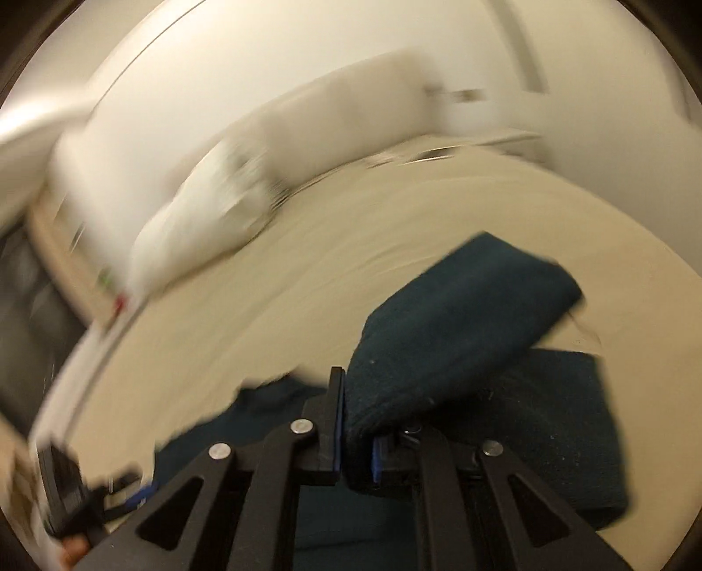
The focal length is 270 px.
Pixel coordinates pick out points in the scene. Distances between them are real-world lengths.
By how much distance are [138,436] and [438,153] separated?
4.072 ft

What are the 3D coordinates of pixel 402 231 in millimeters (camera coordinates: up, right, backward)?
(137, 97, -495)

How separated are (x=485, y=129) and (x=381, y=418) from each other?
7.085ft

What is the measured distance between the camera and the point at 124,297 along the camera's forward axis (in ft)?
6.356

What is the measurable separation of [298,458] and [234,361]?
0.386 meters

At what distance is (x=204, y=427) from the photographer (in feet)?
0.984

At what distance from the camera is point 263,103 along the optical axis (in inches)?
52.56

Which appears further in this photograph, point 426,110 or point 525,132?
point 426,110

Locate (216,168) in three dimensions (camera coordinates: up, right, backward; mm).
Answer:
(557, -560, -912)

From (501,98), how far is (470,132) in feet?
1.348

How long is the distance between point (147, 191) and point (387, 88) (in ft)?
6.291

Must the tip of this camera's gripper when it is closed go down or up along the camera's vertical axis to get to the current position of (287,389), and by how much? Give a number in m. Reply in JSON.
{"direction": "down", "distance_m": 0.061}

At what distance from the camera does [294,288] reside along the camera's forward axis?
19.99 inches

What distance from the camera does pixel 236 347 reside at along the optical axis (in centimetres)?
44.0

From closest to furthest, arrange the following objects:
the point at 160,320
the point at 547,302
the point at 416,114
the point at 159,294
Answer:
the point at 547,302, the point at 160,320, the point at 159,294, the point at 416,114

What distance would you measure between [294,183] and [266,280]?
117.1 cm

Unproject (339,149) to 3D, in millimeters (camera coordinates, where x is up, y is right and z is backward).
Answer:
(939, -75, -1457)

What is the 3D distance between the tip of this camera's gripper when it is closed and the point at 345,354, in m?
0.187

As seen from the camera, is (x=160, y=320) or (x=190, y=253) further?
(x=190, y=253)

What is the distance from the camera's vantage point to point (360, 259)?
47.8 cm

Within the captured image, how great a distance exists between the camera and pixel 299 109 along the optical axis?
1.294 metres

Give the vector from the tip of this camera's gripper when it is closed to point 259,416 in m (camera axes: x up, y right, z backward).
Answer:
(-0.090, -0.104, -0.143)

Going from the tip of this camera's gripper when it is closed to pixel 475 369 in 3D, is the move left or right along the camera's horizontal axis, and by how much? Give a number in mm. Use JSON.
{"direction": "right", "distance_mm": 40}

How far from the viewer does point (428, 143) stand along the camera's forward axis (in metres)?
1.130

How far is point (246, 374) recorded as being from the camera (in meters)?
0.369

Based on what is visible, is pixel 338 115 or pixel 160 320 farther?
pixel 338 115

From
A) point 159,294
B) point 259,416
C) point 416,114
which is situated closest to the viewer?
point 259,416
